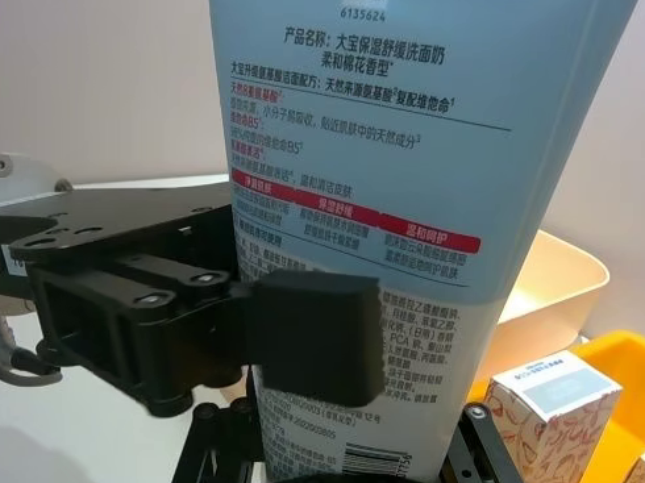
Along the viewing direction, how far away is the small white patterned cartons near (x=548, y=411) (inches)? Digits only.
9.4
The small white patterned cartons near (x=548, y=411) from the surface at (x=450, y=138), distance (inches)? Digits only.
8.0
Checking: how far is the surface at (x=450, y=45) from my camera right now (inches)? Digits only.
2.9
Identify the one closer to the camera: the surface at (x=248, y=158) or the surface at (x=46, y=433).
surface at (x=248, y=158)
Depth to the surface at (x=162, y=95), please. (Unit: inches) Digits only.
24.4
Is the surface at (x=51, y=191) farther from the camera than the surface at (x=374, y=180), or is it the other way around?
surface at (x=51, y=191)
